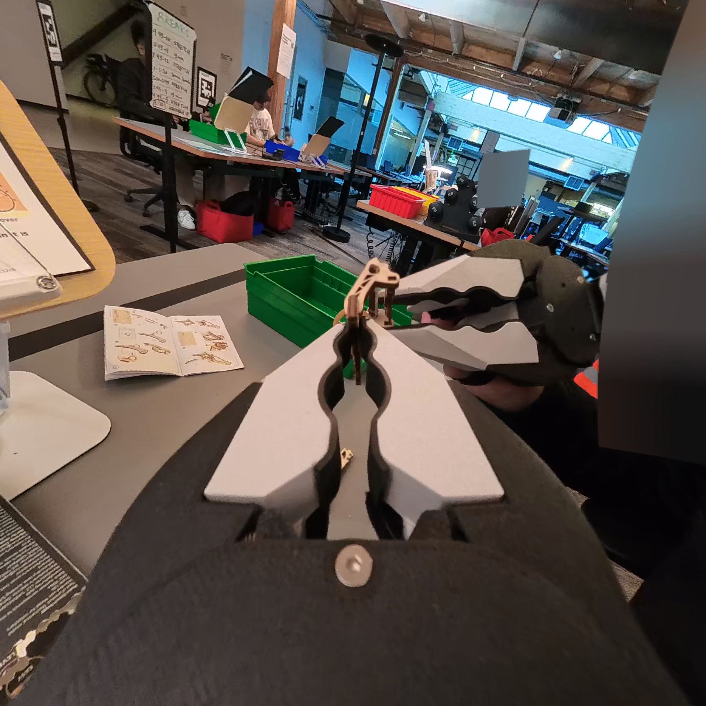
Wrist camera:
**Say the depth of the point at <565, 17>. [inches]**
Approximately 114.2 in

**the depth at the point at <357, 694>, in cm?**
Approximately 3.7 cm

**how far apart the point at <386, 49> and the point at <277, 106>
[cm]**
Approximately 159.3 cm

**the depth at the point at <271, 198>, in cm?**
Approximately 336.5 cm

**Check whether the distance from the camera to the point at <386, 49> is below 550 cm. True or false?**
True

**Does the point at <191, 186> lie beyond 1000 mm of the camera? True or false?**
True

